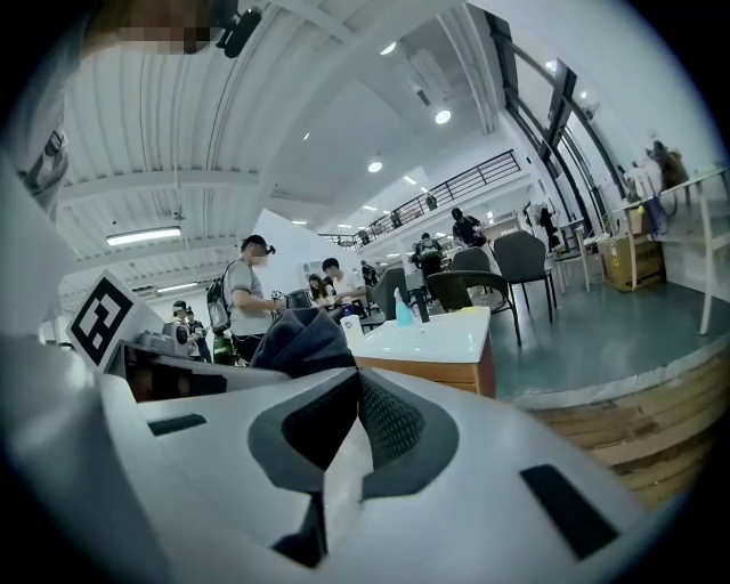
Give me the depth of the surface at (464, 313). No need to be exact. About 0.68 meters.
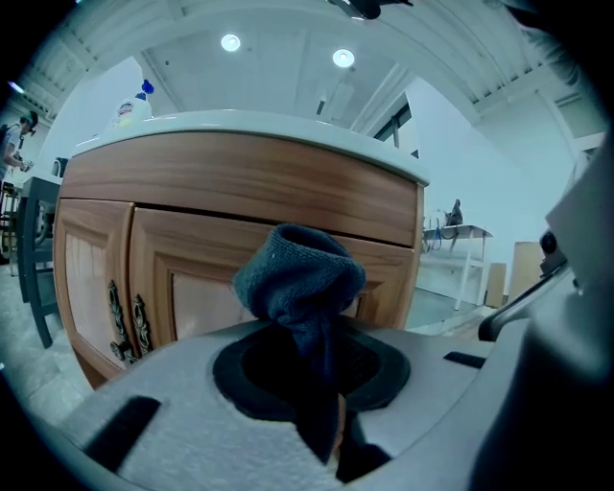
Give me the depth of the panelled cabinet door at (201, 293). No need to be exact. About 0.10 meters.
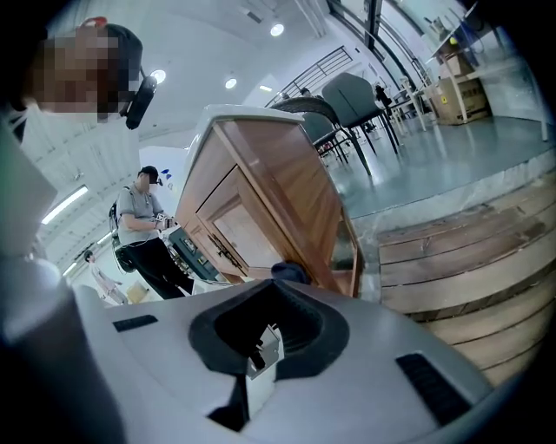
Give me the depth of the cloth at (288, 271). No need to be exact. About 0.22 meters.
